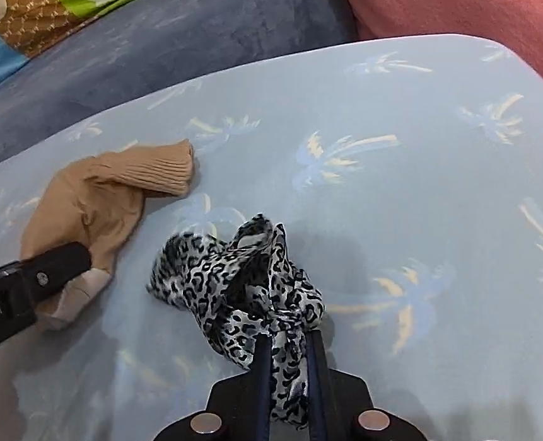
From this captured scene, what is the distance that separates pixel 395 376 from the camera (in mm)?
118

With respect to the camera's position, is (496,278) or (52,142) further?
(52,142)

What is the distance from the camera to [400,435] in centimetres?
6.5

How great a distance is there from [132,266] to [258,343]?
101mm

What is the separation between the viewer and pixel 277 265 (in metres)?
0.132

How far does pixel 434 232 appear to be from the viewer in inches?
5.93

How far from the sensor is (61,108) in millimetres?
443

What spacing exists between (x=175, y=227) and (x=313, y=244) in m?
0.073

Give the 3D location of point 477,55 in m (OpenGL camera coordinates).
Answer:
(0.145, 0.122, -0.234)

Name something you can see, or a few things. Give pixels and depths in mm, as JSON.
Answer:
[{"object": "smaller crumpled leopard-print cloth", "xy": [243, 283], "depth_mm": 129}]

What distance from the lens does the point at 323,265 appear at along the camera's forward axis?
156 millimetres

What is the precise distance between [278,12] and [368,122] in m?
0.395

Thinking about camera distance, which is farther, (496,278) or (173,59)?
(173,59)

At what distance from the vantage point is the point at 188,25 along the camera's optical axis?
1.603ft

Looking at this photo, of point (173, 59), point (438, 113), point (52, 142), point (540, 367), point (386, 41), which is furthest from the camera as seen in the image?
point (173, 59)

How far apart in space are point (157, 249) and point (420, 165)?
0.134 metres

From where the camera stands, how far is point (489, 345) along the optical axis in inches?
4.51

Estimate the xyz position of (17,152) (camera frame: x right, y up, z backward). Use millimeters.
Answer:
(-325, 94, -419)
